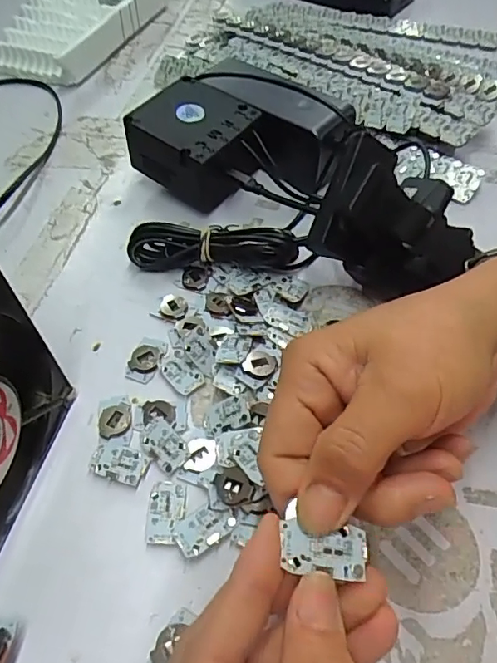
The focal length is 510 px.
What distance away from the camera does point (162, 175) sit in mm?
372

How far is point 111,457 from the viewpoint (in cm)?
27.1

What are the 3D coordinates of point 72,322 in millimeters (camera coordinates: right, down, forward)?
(-116, -6, 331)

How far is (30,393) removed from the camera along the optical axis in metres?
0.271

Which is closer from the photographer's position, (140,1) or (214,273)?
(214,273)

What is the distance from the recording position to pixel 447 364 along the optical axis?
185 millimetres

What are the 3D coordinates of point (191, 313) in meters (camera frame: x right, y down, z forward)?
(-0.037, -0.012, 0.325)

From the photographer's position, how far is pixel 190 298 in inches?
13.18

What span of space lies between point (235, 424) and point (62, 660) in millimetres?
129

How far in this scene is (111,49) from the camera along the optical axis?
54.0 cm

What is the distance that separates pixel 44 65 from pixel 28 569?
0.474m

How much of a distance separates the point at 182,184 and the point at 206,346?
5.45 inches

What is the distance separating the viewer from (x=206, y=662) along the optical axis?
148 millimetres

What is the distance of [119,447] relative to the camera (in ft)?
0.903

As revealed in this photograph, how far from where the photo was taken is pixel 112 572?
0.242 m

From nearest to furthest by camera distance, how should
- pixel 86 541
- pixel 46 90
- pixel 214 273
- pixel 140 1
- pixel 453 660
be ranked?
1. pixel 453 660
2. pixel 86 541
3. pixel 214 273
4. pixel 46 90
5. pixel 140 1

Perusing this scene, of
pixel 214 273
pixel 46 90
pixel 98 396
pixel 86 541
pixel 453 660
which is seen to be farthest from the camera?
pixel 46 90

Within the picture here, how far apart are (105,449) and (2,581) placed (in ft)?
0.246

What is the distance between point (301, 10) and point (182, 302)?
0.435 metres

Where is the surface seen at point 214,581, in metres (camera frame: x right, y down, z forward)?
(-0.016, 0.116, 0.241)

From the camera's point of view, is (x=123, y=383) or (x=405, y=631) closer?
(x=405, y=631)

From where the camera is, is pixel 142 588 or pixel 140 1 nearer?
pixel 142 588

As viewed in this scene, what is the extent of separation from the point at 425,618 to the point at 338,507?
3.83 inches
